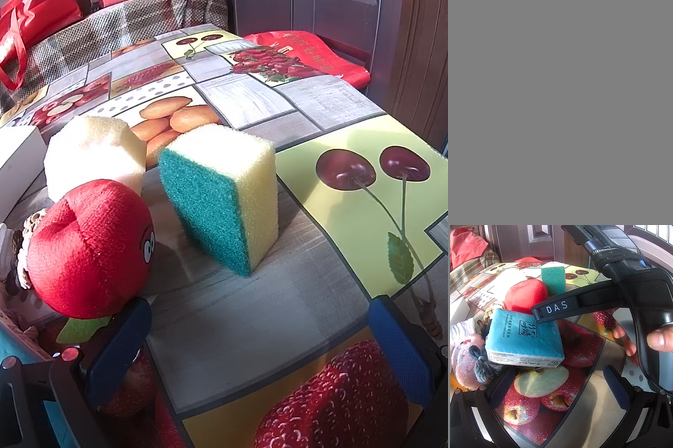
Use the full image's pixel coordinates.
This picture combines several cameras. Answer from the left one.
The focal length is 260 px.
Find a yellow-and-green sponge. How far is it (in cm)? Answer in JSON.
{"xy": [224, 198], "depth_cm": 8.6}
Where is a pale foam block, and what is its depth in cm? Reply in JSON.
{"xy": [93, 156], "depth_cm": 10.3}
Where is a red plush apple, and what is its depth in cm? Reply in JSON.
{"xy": [90, 249], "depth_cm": 8.0}
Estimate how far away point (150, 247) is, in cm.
10.6
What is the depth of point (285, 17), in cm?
57.9
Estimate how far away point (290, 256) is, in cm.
12.7
